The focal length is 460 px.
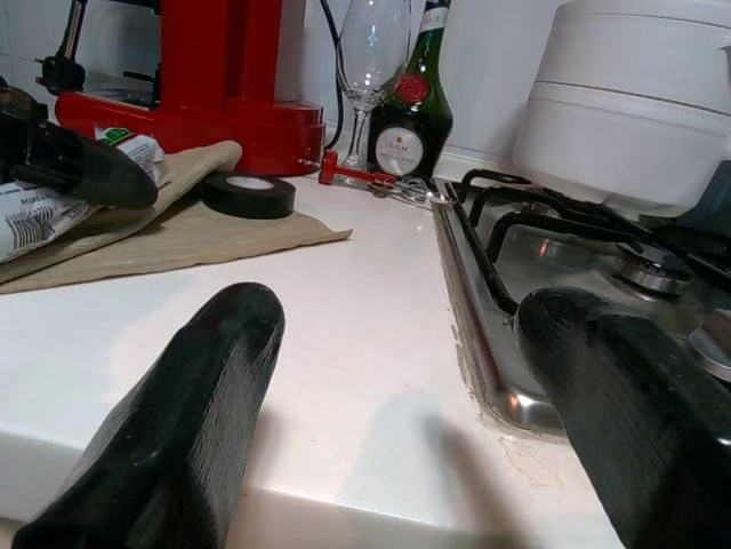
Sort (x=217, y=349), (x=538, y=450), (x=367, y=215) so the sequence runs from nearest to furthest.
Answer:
1. (x=217, y=349)
2. (x=538, y=450)
3. (x=367, y=215)

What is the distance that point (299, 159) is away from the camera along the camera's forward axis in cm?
50.8

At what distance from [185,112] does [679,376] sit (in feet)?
1.572

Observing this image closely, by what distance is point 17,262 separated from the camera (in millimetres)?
202

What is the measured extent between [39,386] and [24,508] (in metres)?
0.035

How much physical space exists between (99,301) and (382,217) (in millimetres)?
266

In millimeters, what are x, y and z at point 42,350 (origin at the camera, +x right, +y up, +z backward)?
(-112, -28, -161)

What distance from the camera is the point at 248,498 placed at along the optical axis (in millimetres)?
127

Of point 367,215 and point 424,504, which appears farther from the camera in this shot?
point 367,215

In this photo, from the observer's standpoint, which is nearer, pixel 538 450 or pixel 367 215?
pixel 538 450

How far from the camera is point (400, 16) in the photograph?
505 millimetres

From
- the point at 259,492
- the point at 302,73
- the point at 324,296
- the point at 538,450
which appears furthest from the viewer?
the point at 302,73

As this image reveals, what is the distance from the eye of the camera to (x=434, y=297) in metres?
0.267

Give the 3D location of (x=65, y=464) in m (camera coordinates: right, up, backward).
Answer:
(-0.085, -0.055, -0.130)

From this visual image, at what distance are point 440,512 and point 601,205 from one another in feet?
1.311

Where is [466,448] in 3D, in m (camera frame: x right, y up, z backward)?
(0.035, -0.060, -0.154)

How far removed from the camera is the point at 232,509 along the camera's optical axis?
3.05 inches

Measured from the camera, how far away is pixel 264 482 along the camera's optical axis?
0.421 feet

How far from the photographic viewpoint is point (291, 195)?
0.358 meters

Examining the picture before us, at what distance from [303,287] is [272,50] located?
0.327 m

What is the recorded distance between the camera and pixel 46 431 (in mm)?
131

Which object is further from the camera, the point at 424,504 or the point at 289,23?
the point at 289,23

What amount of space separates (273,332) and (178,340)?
0.084ft
